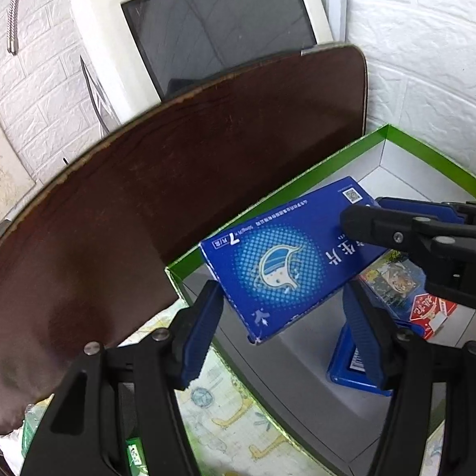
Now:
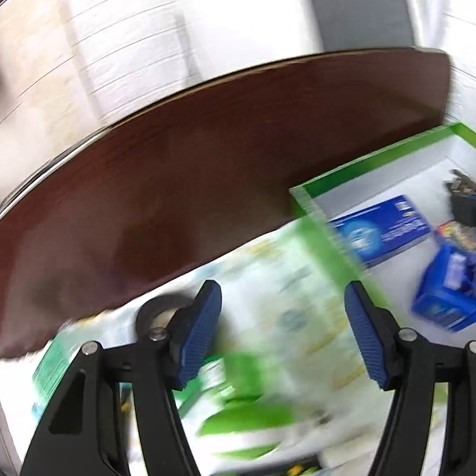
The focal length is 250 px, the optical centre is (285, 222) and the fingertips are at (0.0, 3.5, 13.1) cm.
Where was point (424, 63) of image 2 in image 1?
[326, 64]
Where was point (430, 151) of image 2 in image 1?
[358, 163]
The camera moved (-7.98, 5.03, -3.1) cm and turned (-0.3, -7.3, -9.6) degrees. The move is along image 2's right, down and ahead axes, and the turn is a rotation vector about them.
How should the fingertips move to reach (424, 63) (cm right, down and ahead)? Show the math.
Same point in image 1: (326, 64)
Lens distortion: too large to triangulate
Estimated depth: about 18.9 cm
Right of the camera: about 14.3 cm
Down from the camera: about -16.4 cm
Offset = (right, down, depth) - fingertips = (14.3, -16.4, 18.9) - (0.0, 3.5, 13.1) = (14.3, -19.9, 5.8) cm
Would the fingertips close on that exact spot? no
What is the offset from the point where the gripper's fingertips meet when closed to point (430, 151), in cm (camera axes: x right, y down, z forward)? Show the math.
Same point in image 1: (358, 163)
Lens distortion: too large to triangulate
Estimated depth: about 27.6 cm
Right of the camera: about 18.8 cm
Down from the camera: about -9.3 cm
Offset = (right, down, depth) - fingertips = (18.8, -9.3, 27.6) - (0.0, 3.5, 13.1) = (18.8, -12.8, 14.5) cm
Would the fingertips close on that exact spot? no
